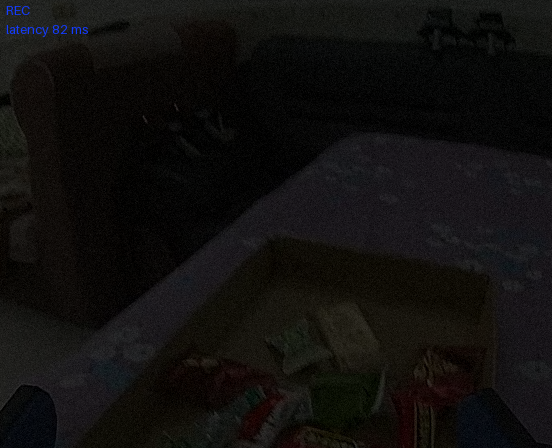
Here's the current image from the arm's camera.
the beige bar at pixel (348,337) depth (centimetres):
35.5
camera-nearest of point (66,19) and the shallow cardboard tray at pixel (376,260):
shallow cardboard tray at pixel (376,260)
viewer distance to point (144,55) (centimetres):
146.7
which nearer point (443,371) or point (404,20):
point (443,371)
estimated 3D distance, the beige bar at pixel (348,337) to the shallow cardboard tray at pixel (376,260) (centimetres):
8.8
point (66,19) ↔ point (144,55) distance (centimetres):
121.9
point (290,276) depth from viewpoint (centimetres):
45.3
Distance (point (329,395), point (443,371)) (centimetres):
7.7
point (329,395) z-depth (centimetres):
28.4
